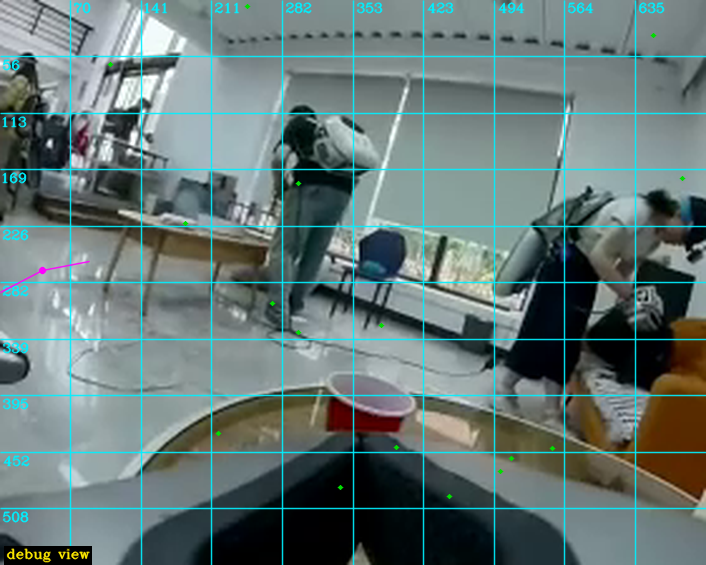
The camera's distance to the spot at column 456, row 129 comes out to 3.61m.
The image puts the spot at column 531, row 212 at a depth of 3.27m.
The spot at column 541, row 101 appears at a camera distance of 3.20m.
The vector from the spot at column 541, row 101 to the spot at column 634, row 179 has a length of 1.15m.
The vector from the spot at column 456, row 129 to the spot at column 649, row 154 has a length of 1.84m.
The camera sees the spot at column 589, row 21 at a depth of 2.39m.
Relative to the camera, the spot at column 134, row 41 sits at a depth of 5.03m.
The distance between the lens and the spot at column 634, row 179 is 2.75m.
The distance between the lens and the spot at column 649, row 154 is 2.67m.
